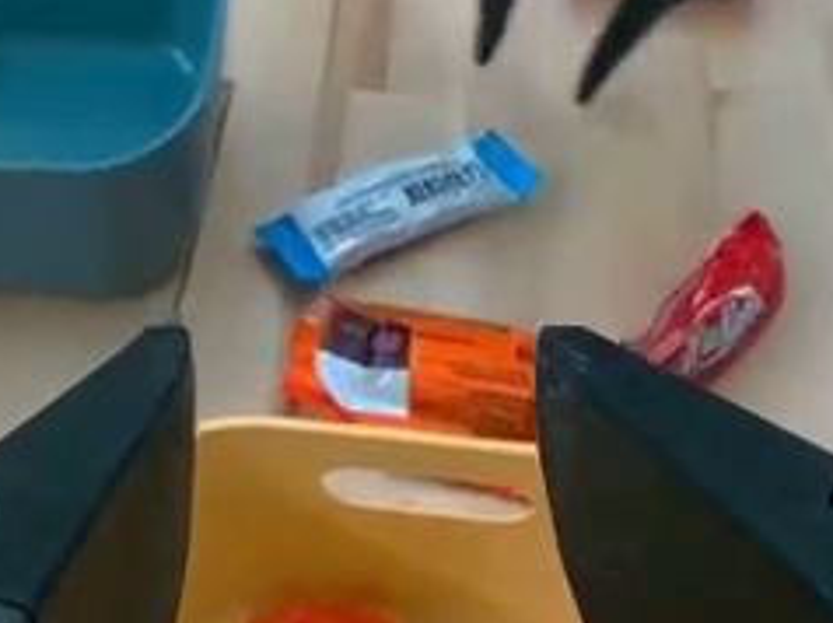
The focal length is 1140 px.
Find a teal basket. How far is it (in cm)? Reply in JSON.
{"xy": [33, 43], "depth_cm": 43.9}
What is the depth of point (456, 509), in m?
0.26
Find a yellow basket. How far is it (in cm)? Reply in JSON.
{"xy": [344, 512], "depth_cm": 26.2}
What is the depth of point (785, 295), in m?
0.36
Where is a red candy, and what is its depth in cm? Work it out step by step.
Pixel: (719, 309)
Edge pixels: (695, 278), (759, 338)
Apparent size = √((759 − 695)² + (338 − 278)²) = 88 px
True size ≈ 2.5 cm
Depth = focal length × true size ÷ apparent size = 1140 × 2.5 ÷ 88 = 32.4 cm
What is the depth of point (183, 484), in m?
0.10
